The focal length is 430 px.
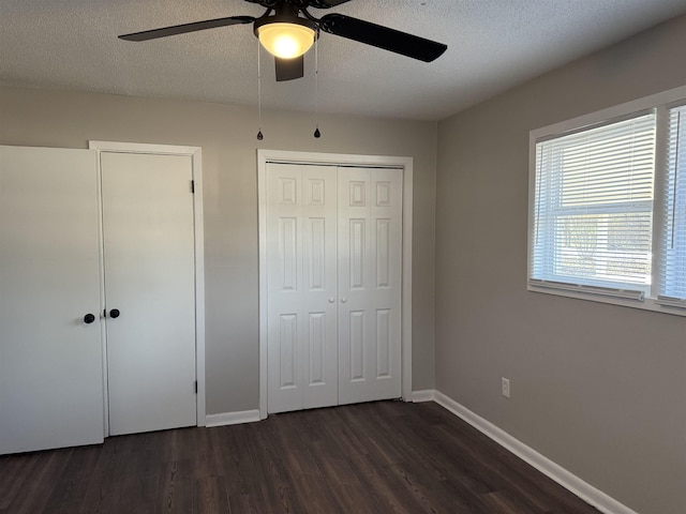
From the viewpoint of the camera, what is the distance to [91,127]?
9.87 feet

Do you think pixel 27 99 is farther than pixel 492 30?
Yes

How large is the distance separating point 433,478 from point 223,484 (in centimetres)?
123

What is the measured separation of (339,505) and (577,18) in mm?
2649

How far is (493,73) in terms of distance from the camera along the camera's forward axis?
2611 millimetres

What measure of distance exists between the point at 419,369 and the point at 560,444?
143 cm

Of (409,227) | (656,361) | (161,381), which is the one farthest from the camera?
(409,227)

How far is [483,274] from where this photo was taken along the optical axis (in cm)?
321

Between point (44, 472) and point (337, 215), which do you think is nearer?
point (44, 472)

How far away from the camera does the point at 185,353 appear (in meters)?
3.23

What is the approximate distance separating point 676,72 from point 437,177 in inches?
78.3

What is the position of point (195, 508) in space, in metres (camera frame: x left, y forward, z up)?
(0.78, 2.30, -1.33)

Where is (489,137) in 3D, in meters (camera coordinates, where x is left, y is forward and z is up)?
(-1.05, 3.13, 0.86)

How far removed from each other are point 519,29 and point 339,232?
2.00 metres

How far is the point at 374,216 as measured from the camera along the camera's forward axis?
371 cm

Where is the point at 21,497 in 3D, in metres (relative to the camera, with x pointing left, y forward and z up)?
(1.76, 2.39, -1.32)

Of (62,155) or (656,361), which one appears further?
(62,155)

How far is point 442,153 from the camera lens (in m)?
3.73

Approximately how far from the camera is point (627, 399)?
2.15 metres

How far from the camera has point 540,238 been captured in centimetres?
268

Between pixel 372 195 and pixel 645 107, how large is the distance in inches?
80.3

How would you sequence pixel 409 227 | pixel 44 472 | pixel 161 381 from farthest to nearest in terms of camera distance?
pixel 409 227 → pixel 161 381 → pixel 44 472

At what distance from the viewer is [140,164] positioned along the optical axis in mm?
3090
